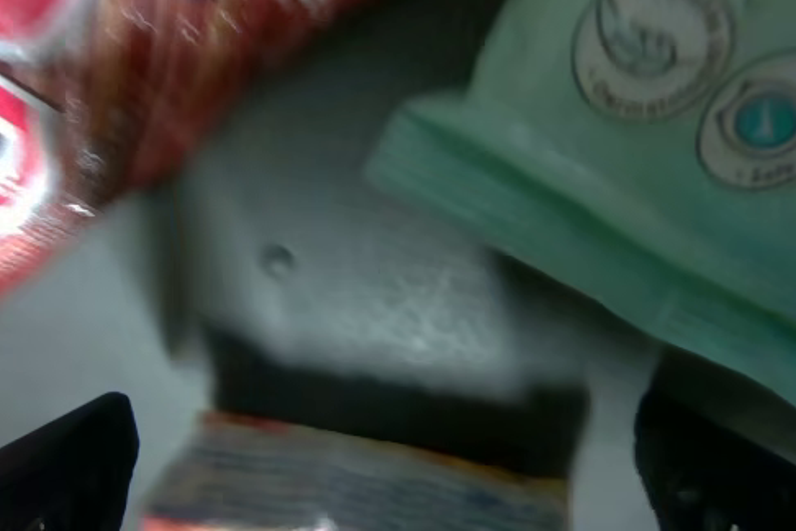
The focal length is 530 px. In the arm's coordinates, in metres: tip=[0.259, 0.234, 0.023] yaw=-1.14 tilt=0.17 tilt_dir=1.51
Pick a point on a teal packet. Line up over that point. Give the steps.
Teal packet: at (662, 151)
Going straight down, the gripper lands at: (385, 397)
Gap right in the image: about 0.034 m
Gap up in the image: about 0.053 m
Image right, in the arm's axes = (cos(yaw), sin(yaw)) = (cos(-1.14), sin(-1.14)) = (0.418, -0.909)
Image up, in the arm's axes = (-sin(yaw), cos(yaw)) = (0.909, 0.418)
Move = gap right * image right + gap up * image up = 0.034 * (0.418, -0.909) + 0.053 * (0.909, 0.418) = (0.062, -0.009) m
Target = tip + move = (0.259, 0.234) + (0.062, -0.009) = (0.321, 0.225) m
Length of the move = sqrt(0.062^2 + (-0.009)^2) = 0.063 m
Already lined up (within 0.02 m)? 0.063 >= 0.02, so no
